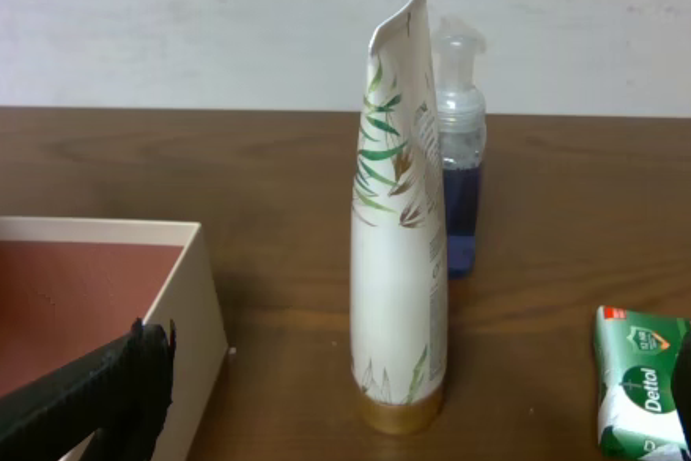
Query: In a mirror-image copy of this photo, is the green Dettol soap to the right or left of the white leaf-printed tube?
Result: Left
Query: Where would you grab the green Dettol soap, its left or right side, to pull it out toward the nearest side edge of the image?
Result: Right
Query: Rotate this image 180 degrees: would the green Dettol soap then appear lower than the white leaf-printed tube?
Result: No
